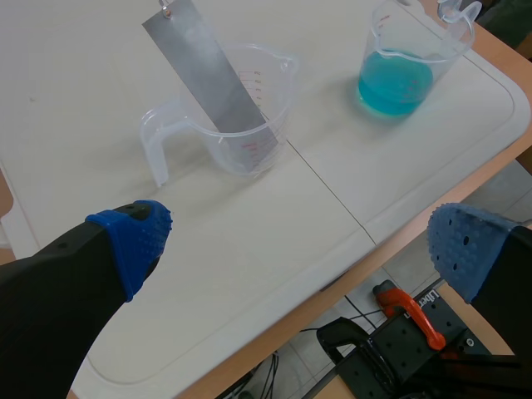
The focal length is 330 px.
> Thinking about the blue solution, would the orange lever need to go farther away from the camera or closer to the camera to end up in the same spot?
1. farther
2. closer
2. closer
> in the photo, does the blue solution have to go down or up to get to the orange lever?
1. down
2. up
1. down
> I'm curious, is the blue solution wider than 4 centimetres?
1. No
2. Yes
2. Yes
